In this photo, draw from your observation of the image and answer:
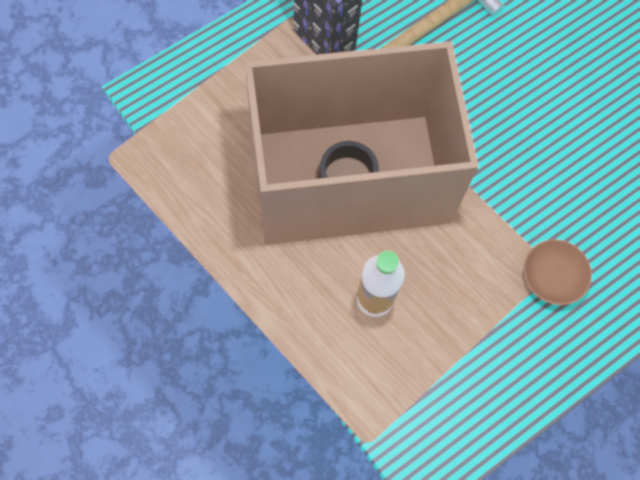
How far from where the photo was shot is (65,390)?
2096 mm

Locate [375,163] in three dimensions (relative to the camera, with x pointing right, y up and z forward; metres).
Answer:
(0.087, 0.120, 1.416)

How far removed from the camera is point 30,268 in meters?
2.191

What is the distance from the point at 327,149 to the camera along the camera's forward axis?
4.664 feet

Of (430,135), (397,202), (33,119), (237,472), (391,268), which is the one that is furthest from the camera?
(33,119)

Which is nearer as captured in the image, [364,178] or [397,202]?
[364,178]

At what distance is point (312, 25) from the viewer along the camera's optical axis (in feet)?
4.817

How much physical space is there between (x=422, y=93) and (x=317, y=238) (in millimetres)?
282

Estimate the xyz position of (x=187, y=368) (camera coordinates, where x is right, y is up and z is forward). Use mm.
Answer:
(-312, -303, 2123)

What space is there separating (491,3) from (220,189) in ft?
1.874

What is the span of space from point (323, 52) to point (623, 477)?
1244 millimetres

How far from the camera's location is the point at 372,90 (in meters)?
1.388

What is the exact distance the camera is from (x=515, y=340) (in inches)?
54.49

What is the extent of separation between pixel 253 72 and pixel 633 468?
1.376m

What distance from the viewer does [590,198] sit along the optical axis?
57.79 inches

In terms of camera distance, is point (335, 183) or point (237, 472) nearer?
point (335, 183)

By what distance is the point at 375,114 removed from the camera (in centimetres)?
146.6
